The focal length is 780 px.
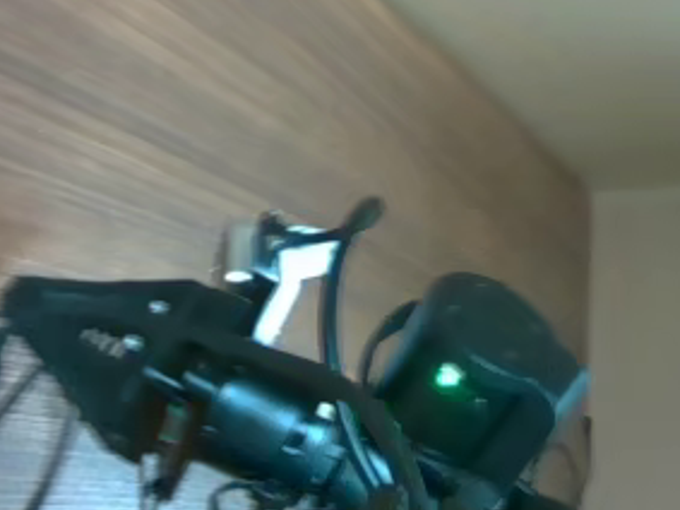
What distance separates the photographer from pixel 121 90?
1.563 feet

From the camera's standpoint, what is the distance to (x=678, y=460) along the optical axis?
3.110 feet

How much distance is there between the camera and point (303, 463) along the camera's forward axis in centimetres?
31.0

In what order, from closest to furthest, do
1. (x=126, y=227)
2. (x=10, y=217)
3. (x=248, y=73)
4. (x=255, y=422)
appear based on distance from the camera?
(x=255, y=422)
(x=10, y=217)
(x=126, y=227)
(x=248, y=73)

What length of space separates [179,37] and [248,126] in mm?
76

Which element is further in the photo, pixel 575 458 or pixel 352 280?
pixel 575 458

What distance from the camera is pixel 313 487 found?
315mm

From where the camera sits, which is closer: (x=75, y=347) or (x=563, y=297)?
(x=75, y=347)

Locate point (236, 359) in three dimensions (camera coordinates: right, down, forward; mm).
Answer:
(-39, 41, 309)

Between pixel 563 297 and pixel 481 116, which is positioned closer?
pixel 481 116

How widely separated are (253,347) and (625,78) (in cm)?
63.5

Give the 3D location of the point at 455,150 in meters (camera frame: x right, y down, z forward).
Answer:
(0.120, -0.107, 0.792)

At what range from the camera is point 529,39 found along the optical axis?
75.9 cm

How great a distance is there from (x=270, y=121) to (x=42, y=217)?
195 mm

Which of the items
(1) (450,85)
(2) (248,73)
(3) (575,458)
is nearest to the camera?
(2) (248,73)

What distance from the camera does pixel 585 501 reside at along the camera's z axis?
1.003 m

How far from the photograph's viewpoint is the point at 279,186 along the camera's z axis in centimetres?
58.0

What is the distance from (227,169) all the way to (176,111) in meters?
0.053

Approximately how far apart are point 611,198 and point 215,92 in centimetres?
74.1

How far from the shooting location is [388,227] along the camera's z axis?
2.252 feet

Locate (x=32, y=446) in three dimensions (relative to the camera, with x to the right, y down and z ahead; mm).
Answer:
(-156, 98, 417)

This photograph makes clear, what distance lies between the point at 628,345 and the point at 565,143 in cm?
29.1

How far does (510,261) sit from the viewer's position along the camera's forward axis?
0.871m
